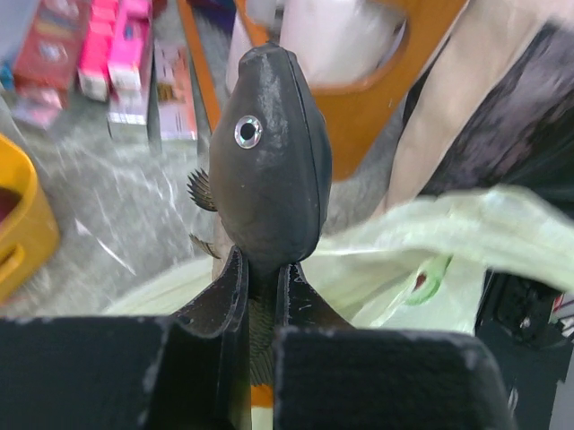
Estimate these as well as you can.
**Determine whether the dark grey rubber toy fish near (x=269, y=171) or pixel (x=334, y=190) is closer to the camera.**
The dark grey rubber toy fish near (x=269, y=171) sits closer.

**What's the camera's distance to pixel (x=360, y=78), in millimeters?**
I'd estimate 357 mm.

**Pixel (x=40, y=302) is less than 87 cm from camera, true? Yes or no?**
yes

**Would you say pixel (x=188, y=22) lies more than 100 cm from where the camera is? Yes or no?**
no

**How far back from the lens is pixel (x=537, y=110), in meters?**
Roughly 0.323 m.

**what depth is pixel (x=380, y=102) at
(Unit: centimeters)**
Close to 38.8 cm.

